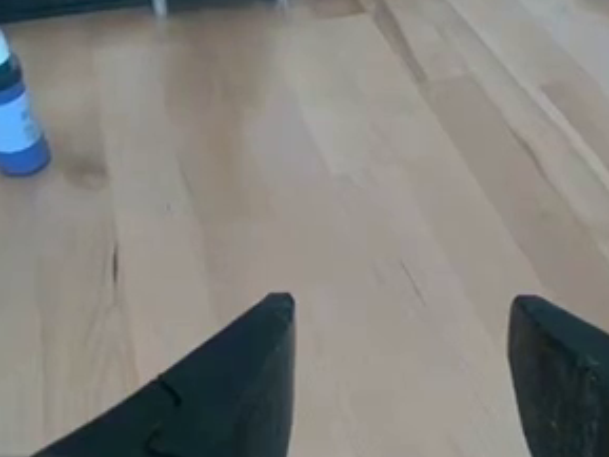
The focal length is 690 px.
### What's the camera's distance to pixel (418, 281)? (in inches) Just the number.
15.6

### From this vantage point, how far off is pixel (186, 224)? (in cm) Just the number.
42.6

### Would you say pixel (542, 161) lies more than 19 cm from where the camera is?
yes

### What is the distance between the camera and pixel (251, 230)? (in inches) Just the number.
16.6

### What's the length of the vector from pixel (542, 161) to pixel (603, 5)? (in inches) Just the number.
9.6

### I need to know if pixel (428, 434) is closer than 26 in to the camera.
yes

